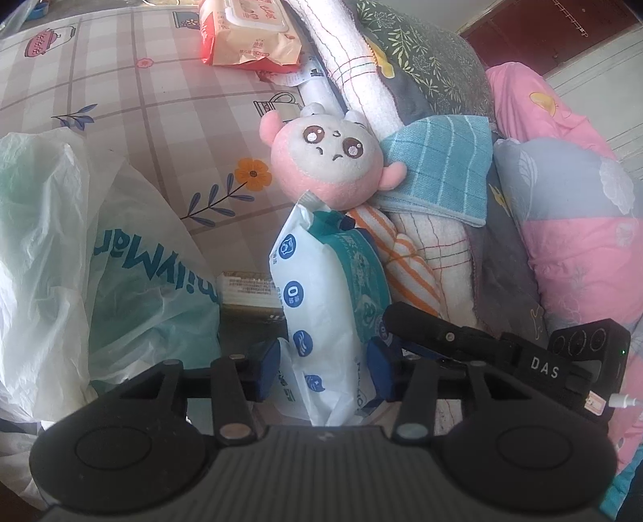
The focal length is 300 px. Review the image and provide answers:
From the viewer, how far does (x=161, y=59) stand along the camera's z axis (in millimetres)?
236

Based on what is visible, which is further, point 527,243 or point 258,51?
point 527,243

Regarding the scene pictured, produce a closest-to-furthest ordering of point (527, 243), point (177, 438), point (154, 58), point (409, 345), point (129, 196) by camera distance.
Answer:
point (177, 438) → point (129, 196) → point (409, 345) → point (154, 58) → point (527, 243)

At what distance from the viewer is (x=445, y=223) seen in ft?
0.926

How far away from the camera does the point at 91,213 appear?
0.363 feet

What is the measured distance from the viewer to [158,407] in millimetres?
63

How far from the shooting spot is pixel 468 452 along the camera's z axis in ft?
0.162

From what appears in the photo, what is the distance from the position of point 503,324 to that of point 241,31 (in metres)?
0.460

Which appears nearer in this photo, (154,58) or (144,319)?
(144,319)

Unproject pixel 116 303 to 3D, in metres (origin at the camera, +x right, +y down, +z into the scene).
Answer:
(-0.094, 0.013, 0.111)

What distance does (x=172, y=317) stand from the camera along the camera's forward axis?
12.9cm

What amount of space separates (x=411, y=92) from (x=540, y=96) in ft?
1.449

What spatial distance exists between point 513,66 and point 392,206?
2.211 feet

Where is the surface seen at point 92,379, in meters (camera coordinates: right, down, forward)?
(-0.100, 0.045, 0.094)

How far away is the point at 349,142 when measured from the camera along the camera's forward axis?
22.2 cm

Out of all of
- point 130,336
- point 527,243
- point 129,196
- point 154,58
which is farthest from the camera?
point 527,243

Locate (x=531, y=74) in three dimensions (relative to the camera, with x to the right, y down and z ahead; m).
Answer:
(0.503, -0.490, 0.473)

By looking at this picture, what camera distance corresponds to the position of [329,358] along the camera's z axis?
0.132 metres

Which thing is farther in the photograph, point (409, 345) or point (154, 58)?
point (154, 58)

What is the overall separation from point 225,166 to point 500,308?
368 millimetres

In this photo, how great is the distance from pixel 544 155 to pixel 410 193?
1.062 ft

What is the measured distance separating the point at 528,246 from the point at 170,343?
56.1 cm

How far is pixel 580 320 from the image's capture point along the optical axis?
368 millimetres
